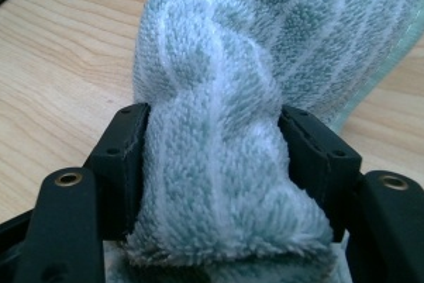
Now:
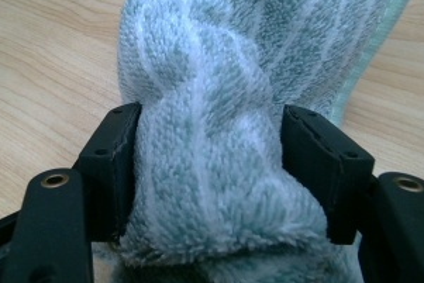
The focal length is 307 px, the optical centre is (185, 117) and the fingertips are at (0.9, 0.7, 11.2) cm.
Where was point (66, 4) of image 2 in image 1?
[66, 44]
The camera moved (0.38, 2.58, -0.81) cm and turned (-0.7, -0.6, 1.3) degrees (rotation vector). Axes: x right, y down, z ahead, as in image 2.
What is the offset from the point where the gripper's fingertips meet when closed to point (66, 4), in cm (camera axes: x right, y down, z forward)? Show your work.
Same point in image 1: (66, 44)
Lens distortion: small
Without the rotation = (66, 44) rotated by (0.7, 0.6, -1.3) degrees = (68, 43)
Parallax in y = 43 - 4 = 39 px
Pixels from centre = 43 - 117 = -74 px
Depth = (focal length · move down - pixels from centre · move ahead) / parallax = (307 · 2.58 - (-74) · (-0.81)) / 39 = (792.06 - 59.94) / 39 = 732.12 / 39 = 18.8 cm
Right of the camera = (x - centre x) · depth / focal length = (66 - 185) · 18.8 / 307 = -7.3 cm
Down from the camera = (y - centre y) · depth / focal length = (4 - 117) · 18.8 / 307 = -6.9 cm
Offset = (right, down, depth) - fingertips = (-7.3, -6.9, 18.8) - (0.9, 0.7, 11.2) = (-8.2, -7.6, 7.6) cm
Is that point where the fingertips would close? no
